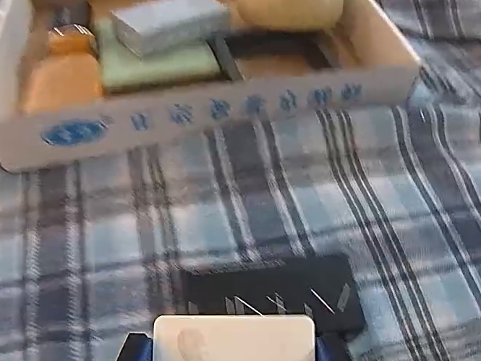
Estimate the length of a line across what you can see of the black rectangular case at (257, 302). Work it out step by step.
Actual span ≈ 6.7 cm
Opposite edges: (184, 307), (358, 297)
Apparent span = √((358 - 184)² + (307 - 297)²) = 174 px
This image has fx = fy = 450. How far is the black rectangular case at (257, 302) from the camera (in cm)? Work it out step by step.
Depth = focal length × actual span / apparent span = 450 × 6.7 / 174 = 17.3 cm
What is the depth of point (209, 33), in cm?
26.3
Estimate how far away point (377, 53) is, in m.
0.26
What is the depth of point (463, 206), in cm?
21.5
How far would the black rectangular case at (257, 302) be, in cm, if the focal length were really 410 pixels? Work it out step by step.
Depth = focal length × actual span / apparent span = 410 × 6.7 / 174 = 15.8 cm
